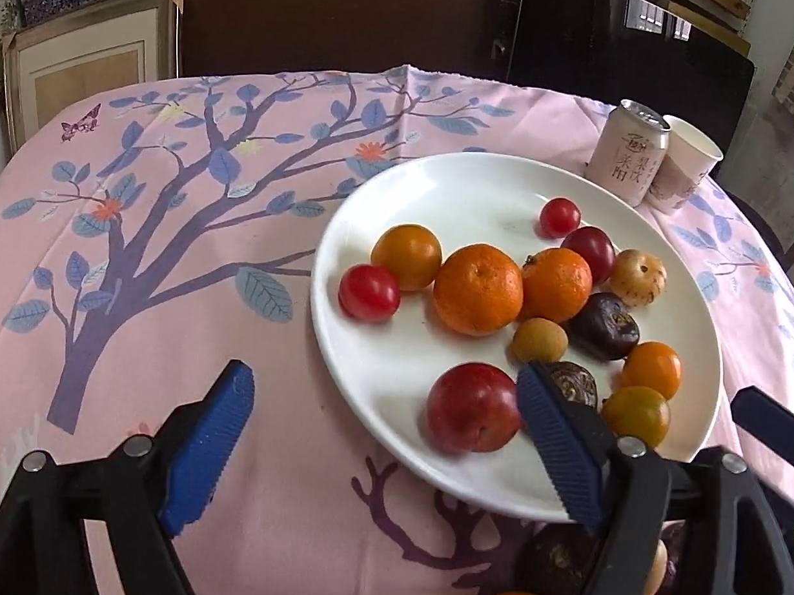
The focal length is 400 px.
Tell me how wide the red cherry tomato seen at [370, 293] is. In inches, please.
about 1.2 inches
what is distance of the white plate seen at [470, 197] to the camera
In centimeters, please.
about 28.1 centimeters
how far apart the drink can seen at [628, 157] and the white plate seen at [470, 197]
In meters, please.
about 0.157 meters
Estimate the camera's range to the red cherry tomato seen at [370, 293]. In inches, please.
about 7.5 inches
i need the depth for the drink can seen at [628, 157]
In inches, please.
about 11.5 inches
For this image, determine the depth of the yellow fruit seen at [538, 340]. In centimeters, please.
about 18.5 centimeters
